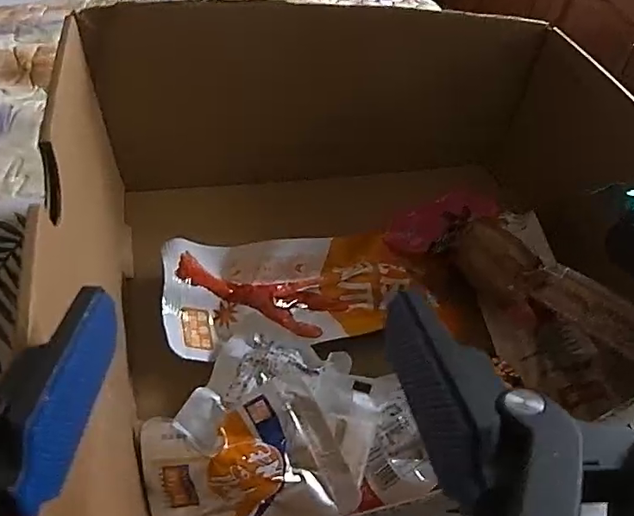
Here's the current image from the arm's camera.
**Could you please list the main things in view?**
An open box holding several snack packs and crumpled clear plastic packaging, with two gripper fingers in front.

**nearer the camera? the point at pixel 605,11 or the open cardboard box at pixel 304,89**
The open cardboard box.

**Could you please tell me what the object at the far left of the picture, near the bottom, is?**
A blue and black gripper finger

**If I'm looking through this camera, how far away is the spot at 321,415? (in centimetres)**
Approximately 22.4 centimeters.

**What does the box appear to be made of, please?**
Brown cardboard

